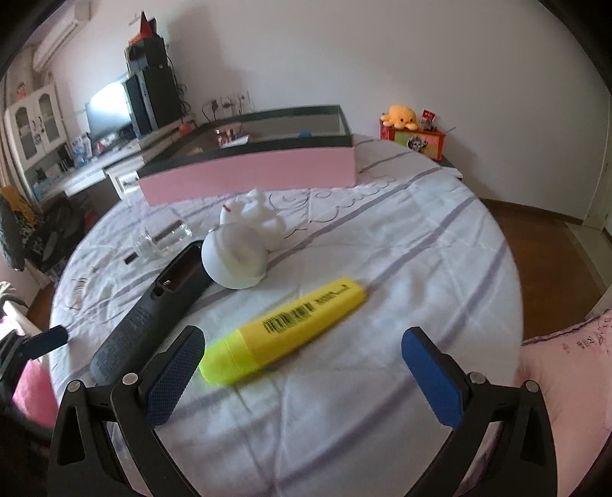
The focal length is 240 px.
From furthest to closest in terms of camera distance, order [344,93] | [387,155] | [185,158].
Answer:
[344,93] > [387,155] > [185,158]

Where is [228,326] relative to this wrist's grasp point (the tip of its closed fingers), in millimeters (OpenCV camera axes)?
(-46, 3, 7)

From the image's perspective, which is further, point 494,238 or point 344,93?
point 344,93

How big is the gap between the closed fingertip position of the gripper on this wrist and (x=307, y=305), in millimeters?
13

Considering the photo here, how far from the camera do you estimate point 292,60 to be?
0.898 metres

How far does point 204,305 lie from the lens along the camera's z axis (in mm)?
150

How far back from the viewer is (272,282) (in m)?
0.158

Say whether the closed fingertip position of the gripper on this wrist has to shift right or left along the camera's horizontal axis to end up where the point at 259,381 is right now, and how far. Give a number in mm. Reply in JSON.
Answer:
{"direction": "left", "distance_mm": 22}

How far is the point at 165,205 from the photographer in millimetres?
268

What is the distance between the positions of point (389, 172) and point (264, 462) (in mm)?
294

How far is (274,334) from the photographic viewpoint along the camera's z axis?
116 millimetres

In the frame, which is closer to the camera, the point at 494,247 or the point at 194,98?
the point at 494,247

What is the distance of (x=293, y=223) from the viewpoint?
20.2 cm

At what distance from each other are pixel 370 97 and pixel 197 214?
1238mm

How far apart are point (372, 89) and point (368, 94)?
3.8cm

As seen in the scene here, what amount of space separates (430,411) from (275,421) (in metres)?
0.075

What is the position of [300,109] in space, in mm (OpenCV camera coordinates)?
(0, -284, 375)

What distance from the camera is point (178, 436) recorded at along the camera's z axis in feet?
0.281

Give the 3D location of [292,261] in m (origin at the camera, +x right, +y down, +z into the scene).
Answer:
(-0.006, 0.000, 0.170)

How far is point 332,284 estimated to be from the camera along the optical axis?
14.1cm

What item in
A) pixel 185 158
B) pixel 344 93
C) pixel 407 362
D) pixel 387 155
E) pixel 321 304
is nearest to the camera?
pixel 407 362

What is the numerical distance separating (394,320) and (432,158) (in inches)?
48.81

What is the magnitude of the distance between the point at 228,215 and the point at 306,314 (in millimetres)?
85

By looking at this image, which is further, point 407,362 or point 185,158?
point 185,158

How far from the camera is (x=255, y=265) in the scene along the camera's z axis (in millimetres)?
143

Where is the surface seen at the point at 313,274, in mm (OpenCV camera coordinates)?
(8, 9, 158)

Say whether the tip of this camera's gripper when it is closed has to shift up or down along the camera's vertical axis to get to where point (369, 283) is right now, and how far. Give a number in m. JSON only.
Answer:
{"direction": "up", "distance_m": 0.023}
